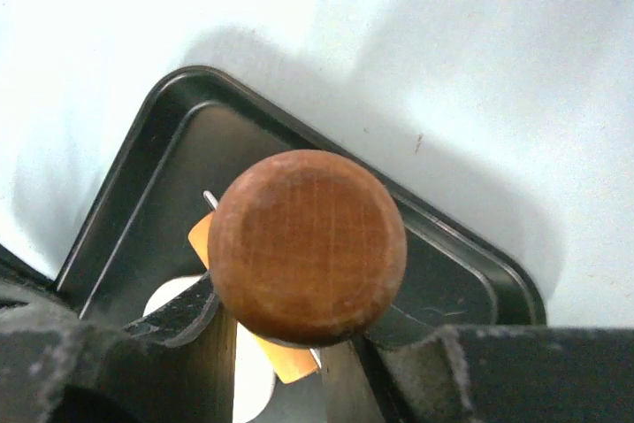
In comparison with the black tray at pixel column 208, row 127, is the wooden roller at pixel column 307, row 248 positioned left or right in the photo?
=> right
Looking at this image, is the wooden roller too wide for a gripper whose fingers open to 0.08 m? (Y/N)
=> N
The wooden roller is the goal; which way does the black tray at pixel column 208, row 127 move relative to the camera: farther or closer?
=> closer
On the screen, which way vertically is the black tray at pixel column 208, row 127 from the wooden roller? Up or down?
=> up
